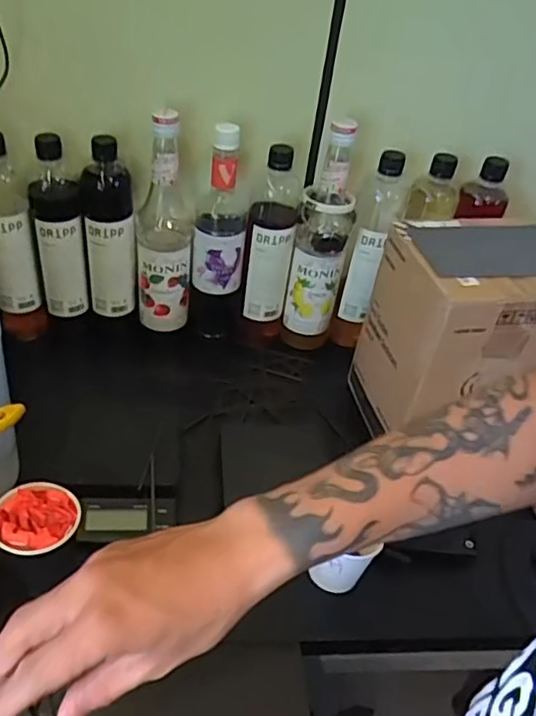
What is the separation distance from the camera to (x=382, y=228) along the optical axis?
33.93 inches

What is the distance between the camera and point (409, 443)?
0.378 m

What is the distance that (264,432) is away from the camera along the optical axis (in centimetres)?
76.0

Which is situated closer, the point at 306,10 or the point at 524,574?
the point at 306,10

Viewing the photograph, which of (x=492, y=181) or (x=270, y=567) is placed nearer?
(x=270, y=567)

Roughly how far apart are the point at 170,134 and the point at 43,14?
169 mm

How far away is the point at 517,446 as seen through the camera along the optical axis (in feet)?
1.238

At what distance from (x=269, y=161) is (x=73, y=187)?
23.9cm

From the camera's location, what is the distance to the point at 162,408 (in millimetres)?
862

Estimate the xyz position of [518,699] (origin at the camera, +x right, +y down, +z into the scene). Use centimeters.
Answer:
(15.7, 21.5, 38.2)

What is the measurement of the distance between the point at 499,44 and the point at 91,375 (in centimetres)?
61.9

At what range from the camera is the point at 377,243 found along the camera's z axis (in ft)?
2.717

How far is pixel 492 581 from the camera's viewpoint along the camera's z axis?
2.221 feet

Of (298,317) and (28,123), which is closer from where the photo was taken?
(28,123)

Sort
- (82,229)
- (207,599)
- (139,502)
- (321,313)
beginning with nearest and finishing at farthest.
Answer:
1. (207,599)
2. (139,502)
3. (82,229)
4. (321,313)

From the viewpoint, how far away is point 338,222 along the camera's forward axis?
795 millimetres

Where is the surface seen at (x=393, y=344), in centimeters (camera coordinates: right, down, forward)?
(14.2, -1.4, 71.9)

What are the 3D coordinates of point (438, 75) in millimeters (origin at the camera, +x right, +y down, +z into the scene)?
(194, -323, 761)

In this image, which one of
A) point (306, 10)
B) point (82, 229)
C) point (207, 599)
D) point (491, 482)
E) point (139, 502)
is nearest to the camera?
point (207, 599)

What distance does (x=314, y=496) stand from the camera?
0.352 meters

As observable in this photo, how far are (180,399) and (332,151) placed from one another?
376 millimetres

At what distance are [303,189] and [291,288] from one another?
136mm

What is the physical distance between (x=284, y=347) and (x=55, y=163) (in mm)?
397
